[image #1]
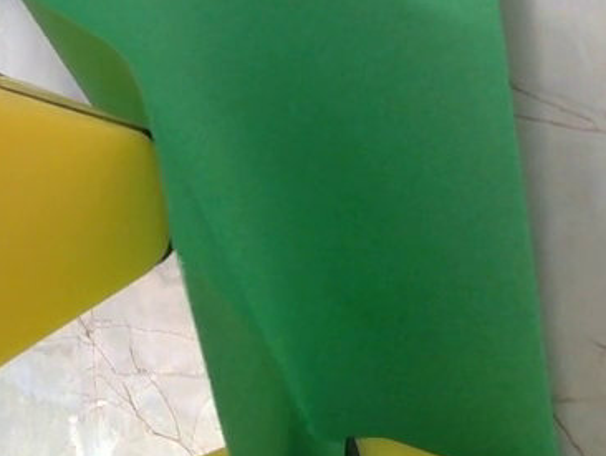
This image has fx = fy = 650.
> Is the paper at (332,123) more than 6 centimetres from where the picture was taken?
Yes
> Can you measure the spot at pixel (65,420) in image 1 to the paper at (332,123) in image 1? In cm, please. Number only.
12.2
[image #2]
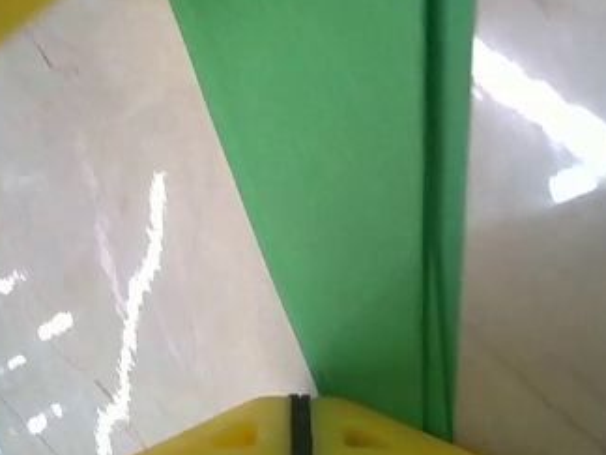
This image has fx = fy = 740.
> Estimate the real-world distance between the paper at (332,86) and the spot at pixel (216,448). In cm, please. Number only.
3.9
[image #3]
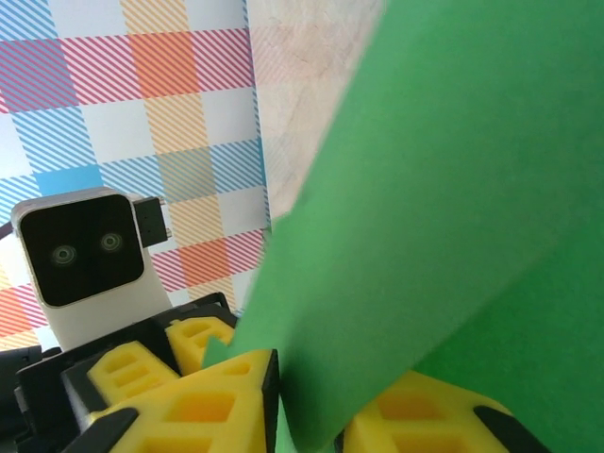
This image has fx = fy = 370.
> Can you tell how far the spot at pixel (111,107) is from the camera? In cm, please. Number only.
54.1
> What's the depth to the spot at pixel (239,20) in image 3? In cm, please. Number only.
55.9
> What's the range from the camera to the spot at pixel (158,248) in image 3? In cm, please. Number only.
65.4
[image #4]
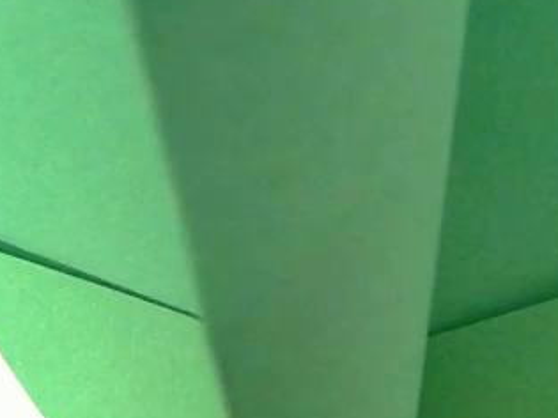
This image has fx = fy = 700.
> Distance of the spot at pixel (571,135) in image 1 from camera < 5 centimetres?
No
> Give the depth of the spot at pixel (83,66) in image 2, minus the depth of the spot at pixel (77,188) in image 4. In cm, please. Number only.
2.5
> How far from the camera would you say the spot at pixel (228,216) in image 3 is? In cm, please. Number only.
68.2
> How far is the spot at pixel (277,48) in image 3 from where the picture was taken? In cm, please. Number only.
43.7
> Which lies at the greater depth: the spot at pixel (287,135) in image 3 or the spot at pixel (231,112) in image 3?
spot at pixel (231,112) in image 3
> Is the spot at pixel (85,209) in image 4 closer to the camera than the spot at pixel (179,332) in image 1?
Yes
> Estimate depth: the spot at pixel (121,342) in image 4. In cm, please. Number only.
9.0
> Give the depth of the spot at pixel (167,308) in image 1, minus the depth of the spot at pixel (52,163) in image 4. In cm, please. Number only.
5.1
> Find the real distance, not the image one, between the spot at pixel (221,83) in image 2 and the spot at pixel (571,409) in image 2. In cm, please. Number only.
5.1
